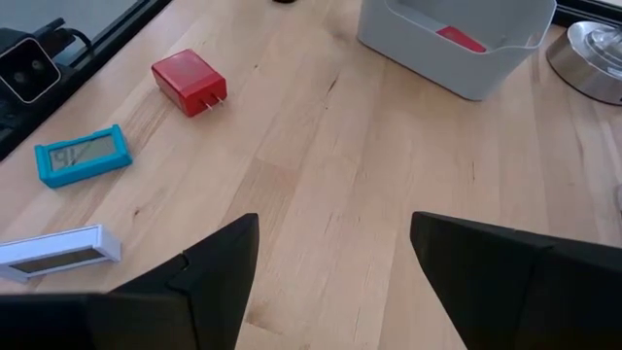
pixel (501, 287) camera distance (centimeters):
6.6
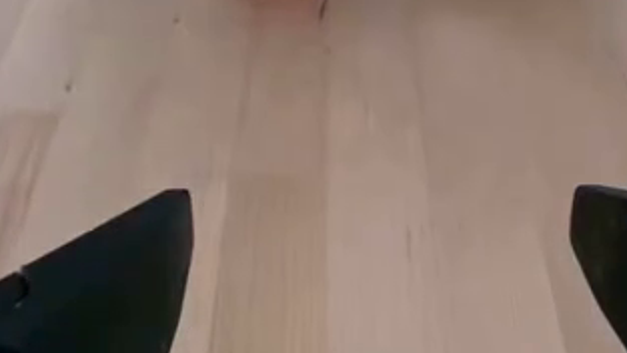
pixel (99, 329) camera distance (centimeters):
7.6
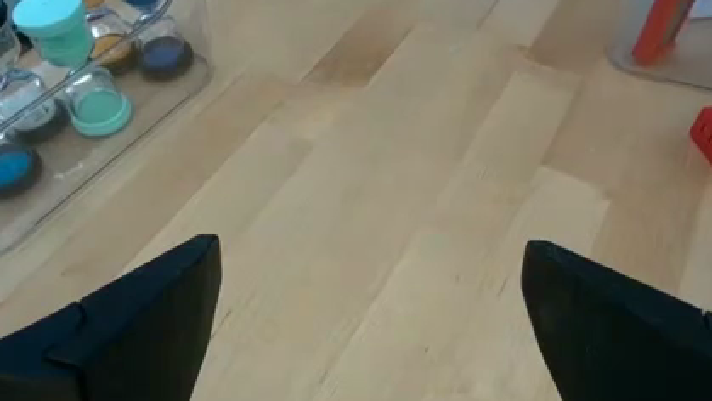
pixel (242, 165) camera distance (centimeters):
37.8
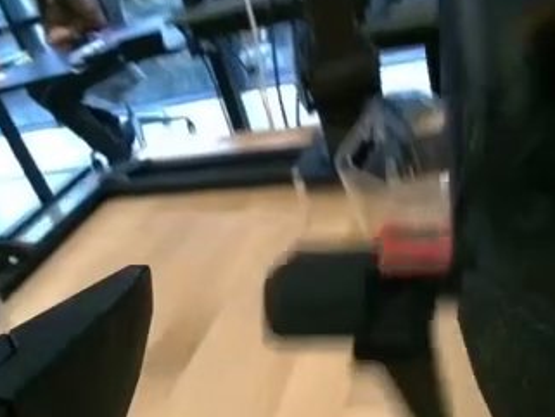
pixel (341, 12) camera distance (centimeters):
51.9
